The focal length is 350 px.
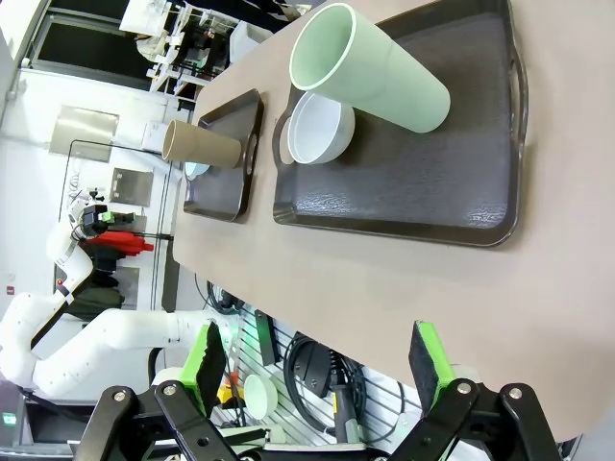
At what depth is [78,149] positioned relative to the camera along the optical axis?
3.304 metres

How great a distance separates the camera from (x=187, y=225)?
1.006 metres

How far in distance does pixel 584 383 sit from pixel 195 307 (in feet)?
11.266

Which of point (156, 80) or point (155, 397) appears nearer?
point (155, 397)

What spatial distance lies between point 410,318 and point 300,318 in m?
0.205

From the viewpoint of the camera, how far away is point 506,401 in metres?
0.084

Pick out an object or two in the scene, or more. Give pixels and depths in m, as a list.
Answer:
- green cup [369,68]: 0.257 m

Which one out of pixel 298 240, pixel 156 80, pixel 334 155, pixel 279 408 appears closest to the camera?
pixel 334 155

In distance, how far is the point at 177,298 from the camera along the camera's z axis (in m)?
3.836

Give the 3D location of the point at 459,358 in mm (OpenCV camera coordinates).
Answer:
(149, 120, 312)

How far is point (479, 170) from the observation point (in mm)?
313

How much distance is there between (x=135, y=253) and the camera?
12.042 feet

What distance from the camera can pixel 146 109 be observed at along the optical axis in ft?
12.351

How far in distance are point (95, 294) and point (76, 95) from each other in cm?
235.8

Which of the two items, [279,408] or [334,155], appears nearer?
[334,155]

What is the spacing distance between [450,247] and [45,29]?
4889 millimetres

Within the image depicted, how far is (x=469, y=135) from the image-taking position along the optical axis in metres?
0.323

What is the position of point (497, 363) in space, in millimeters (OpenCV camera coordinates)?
(174, 117, 279)
